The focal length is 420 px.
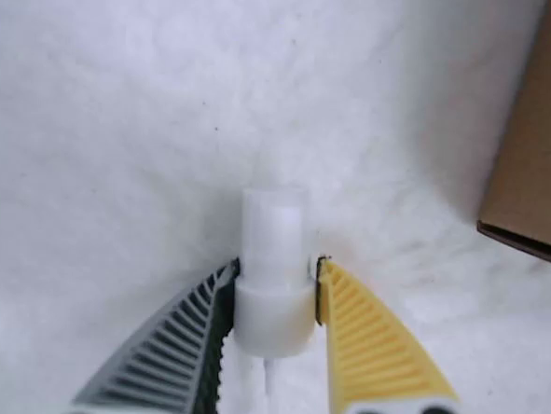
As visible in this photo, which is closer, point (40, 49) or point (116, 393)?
point (116, 393)

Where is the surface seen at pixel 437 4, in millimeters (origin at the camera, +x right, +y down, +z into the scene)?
(49, -61, 127)

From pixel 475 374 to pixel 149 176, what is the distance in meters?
0.124

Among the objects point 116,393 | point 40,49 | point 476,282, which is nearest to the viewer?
point 116,393

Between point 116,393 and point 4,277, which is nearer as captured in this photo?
point 116,393

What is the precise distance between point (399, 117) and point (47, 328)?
0.121 meters

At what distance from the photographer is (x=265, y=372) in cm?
13.2

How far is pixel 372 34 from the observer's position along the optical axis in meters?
0.125

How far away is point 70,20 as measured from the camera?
0.114 meters

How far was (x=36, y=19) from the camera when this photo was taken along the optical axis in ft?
0.372

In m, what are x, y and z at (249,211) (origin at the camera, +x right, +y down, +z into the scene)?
(-0.007, 0.001, 0.111)

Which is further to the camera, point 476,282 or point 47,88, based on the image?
point 476,282

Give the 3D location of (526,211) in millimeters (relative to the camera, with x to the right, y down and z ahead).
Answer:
(66, 1, 110)

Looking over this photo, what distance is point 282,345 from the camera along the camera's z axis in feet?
0.358

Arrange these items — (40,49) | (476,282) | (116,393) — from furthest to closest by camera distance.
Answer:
(476,282)
(40,49)
(116,393)

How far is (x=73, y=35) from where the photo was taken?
115mm

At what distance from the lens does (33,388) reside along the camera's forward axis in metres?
0.124

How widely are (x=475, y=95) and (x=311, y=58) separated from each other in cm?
5.3

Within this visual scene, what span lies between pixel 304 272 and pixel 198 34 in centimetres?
7.3

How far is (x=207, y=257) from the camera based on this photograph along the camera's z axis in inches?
4.95

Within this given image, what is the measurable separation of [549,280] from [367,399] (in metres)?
0.100

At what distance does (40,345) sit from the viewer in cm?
12.3
